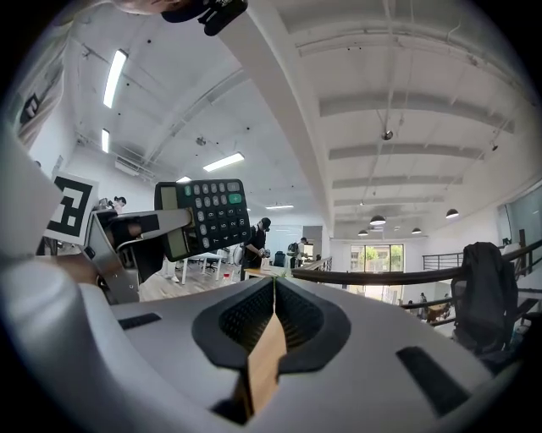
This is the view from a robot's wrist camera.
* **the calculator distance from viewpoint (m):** 0.2
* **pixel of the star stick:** not in this picture
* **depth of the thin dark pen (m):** thin dark pen not found
